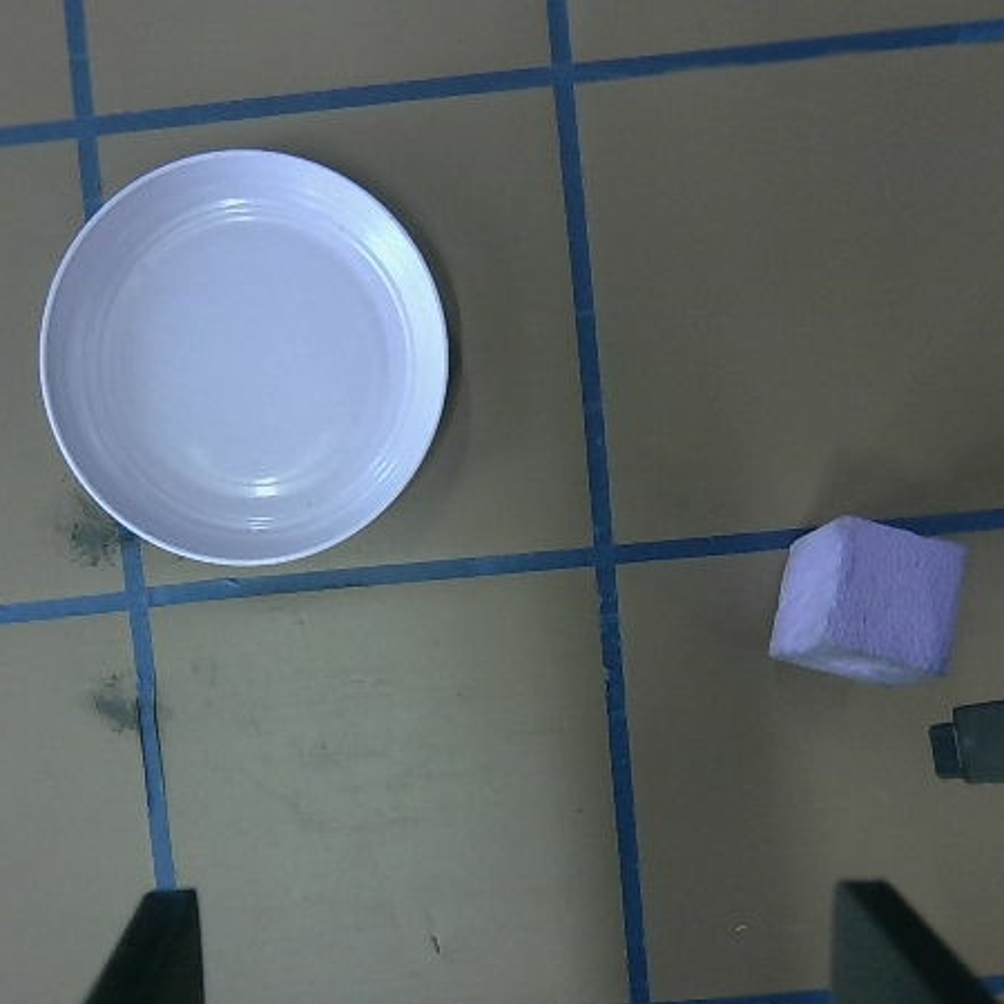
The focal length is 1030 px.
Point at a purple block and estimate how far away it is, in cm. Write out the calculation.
Pixel: (871, 592)
Endpoints: (784, 584), (953, 618)
Apparent size = √((953 - 784)² + (618 - 584)²) = 172 px
Actual size ≈ 7.6 cm
Distance = focal length · actual size / apparent size = 1030 · 7.6 / 172 = 45.5 cm
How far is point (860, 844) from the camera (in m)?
0.523
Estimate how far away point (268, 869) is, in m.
0.536
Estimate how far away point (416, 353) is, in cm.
50.6
